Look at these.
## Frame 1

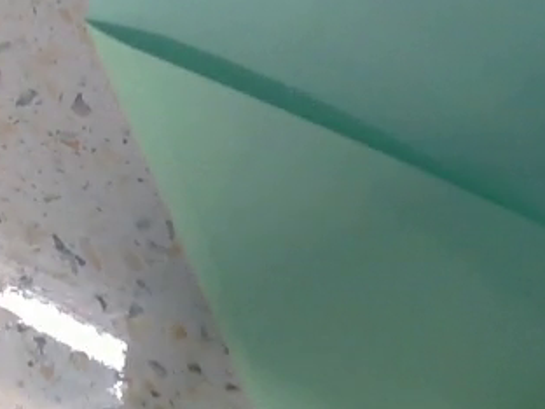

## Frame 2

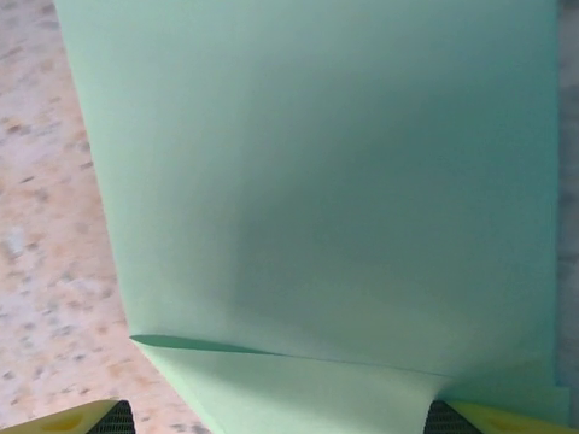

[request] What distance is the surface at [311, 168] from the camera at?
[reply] The camera is 9.3 centimetres from the surface at [311, 168].
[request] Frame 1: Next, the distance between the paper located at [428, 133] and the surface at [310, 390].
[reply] About 3.9 centimetres, straight-line.
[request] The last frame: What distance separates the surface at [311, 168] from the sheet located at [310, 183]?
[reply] I'd say 0.3 centimetres.
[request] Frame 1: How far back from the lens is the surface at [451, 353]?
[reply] That's 9.1 centimetres.
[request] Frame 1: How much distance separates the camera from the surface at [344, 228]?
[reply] Approximately 9.2 centimetres.
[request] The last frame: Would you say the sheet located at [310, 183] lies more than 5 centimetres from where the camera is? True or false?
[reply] True.
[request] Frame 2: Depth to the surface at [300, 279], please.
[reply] Depth: 9.7 centimetres.
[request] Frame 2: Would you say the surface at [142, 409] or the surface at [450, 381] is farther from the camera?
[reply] The surface at [142, 409] is deeper.
